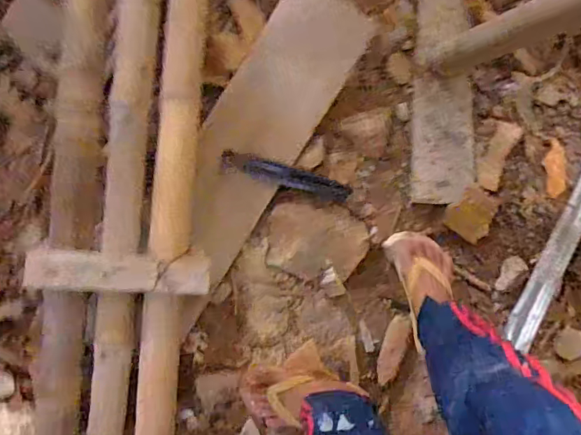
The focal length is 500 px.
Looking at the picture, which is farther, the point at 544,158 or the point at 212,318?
the point at 544,158

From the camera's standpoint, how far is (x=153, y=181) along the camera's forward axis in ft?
2.72

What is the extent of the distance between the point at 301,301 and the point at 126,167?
15.79 inches

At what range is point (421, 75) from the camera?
3.331 ft

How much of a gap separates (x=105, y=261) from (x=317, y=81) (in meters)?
0.49

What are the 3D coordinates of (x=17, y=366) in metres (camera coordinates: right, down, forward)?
(-0.472, 0.259, 0.890)

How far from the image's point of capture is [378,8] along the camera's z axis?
969 millimetres

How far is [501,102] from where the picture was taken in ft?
3.44

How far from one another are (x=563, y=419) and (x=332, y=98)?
2.190 feet

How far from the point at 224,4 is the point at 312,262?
50.5 cm

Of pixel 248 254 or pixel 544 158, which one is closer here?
pixel 248 254

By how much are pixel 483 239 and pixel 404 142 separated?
266 millimetres

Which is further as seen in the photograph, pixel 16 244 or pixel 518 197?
pixel 518 197

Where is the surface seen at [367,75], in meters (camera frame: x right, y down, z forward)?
(0.153, -0.283, 0.978)

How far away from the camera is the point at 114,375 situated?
0.83 m

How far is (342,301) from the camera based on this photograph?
3.181ft

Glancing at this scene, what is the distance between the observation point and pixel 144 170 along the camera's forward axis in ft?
2.70

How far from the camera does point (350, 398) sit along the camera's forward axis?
86.5 cm

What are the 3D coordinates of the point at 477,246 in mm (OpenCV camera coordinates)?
(396, 62, 1034)

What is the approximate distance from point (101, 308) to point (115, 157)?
24.3 cm

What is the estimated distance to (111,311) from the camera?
0.81 m
